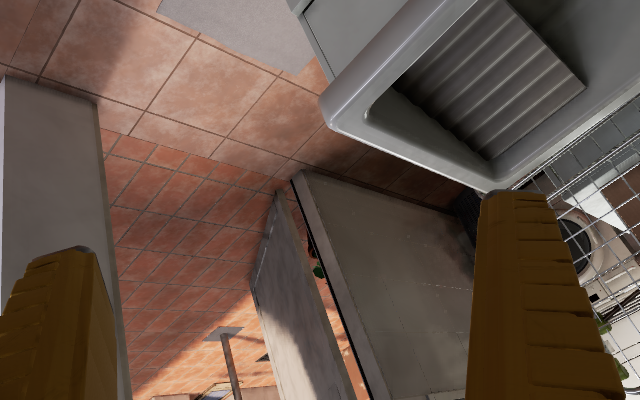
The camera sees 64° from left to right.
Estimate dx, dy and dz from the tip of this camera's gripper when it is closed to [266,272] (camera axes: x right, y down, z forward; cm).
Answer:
(-27.4, 36.4, 253.0)

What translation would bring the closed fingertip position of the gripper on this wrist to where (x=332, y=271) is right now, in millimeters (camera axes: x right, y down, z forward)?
(60, 271, 1898)

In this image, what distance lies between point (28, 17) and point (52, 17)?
0.192 ft

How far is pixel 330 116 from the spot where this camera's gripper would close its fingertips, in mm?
660

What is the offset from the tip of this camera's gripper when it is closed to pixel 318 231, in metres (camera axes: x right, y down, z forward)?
(0.003, 0.115, 1.998)

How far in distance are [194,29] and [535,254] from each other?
5.284 ft

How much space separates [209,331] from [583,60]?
2.964 metres

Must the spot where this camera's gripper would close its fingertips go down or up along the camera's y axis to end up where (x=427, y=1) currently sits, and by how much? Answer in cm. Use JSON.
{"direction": "up", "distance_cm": 29.5}

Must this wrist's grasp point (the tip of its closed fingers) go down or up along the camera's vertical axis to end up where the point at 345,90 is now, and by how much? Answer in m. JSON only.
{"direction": "up", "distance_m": 0.189}

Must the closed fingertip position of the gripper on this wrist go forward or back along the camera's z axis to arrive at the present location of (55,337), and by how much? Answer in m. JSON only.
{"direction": "back", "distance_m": 0.058}

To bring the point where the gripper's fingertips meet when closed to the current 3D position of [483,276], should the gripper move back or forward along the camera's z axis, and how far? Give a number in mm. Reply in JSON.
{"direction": "back", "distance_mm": 53}

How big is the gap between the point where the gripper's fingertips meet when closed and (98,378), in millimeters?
72

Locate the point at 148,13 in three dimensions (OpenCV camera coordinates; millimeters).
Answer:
(-498, -542, 1485)

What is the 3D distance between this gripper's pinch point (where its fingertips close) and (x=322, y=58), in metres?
0.773

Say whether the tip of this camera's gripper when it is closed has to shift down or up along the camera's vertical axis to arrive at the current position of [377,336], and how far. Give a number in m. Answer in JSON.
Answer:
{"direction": "down", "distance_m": 0.496}

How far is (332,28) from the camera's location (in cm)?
89.0

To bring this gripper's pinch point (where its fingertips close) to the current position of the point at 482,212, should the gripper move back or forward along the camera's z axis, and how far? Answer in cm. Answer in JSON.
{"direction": "back", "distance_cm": 1.9}

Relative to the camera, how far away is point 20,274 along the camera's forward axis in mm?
1162

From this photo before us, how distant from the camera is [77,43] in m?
1.489

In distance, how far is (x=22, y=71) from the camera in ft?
4.935
